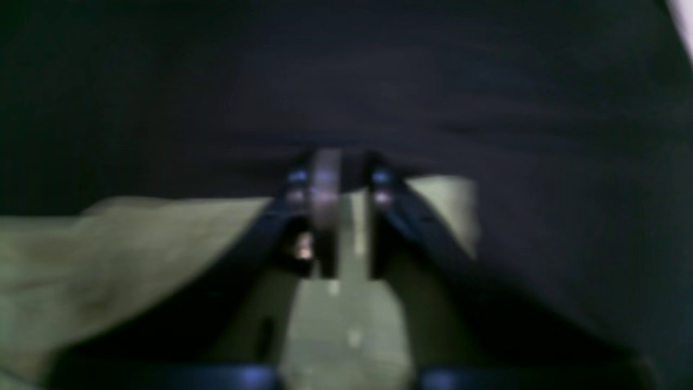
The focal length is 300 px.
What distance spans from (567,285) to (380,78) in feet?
0.62

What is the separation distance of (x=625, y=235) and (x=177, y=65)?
1.071 ft

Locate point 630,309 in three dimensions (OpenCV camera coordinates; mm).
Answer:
(197, 79, 203)

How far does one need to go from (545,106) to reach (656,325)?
172 mm

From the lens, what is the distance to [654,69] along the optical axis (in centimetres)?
20.9

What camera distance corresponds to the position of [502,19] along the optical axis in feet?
0.67

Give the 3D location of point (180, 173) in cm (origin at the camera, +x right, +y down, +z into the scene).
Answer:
(-11.0, -1.5, 19.5)

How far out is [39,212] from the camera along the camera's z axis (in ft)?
0.63

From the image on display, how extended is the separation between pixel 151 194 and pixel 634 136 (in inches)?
13.16

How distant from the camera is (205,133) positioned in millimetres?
196

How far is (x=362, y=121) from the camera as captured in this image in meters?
0.20

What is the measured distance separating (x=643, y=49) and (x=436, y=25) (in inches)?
6.02

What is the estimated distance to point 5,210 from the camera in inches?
7.55

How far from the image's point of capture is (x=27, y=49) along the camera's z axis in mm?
192

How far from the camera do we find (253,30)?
19.7 cm

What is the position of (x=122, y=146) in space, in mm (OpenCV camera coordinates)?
(-148, -32, 194)

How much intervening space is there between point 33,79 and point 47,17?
42 mm

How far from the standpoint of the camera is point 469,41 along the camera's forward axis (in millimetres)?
202
